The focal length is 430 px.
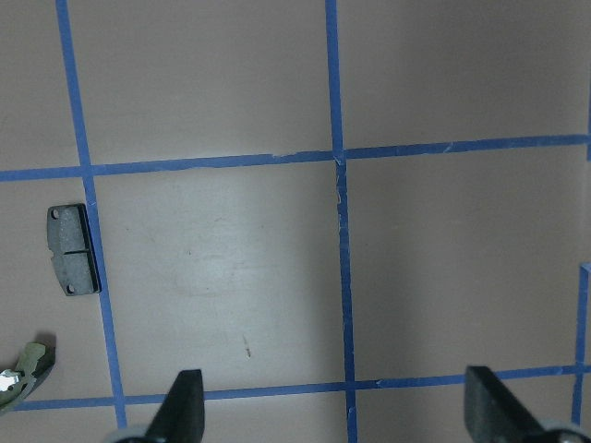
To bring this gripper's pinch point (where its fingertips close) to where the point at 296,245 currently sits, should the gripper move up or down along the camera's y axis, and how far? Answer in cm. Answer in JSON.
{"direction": "up", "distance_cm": 3.6}

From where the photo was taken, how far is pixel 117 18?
384 mm

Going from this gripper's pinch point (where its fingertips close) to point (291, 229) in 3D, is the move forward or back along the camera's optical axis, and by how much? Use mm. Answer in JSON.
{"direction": "forward", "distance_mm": 258}

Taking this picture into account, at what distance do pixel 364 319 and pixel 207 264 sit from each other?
0.168m

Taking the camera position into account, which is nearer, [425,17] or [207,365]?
[425,17]

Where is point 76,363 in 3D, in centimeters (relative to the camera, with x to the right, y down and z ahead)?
(-22.8, 14.4, 43.9)

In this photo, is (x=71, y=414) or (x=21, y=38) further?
(x=71, y=414)

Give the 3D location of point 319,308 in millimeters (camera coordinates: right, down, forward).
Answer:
(22, 87, 433)

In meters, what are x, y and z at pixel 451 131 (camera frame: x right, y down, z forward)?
(0.145, -0.087, 0.405)

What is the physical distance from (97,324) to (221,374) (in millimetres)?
135

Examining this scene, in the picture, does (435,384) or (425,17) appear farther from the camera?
(435,384)

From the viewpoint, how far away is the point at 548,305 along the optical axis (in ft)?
1.430

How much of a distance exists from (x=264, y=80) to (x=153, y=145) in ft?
0.394

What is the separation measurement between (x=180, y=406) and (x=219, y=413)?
36.6 centimetres

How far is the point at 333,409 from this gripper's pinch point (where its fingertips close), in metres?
0.324

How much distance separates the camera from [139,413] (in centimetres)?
45.0

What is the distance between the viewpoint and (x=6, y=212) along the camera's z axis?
0.411 metres

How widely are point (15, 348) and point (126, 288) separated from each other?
0.133 m

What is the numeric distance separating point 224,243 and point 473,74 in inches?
11.14

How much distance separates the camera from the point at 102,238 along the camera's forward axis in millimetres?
417

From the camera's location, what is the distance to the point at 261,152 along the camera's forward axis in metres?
0.406

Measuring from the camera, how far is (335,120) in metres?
0.402

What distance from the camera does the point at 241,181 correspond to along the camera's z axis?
0.410 metres

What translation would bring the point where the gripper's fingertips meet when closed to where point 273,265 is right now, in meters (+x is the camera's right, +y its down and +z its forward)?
(-0.036, -0.016, 0.264)

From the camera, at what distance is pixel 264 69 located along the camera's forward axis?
39.3 cm
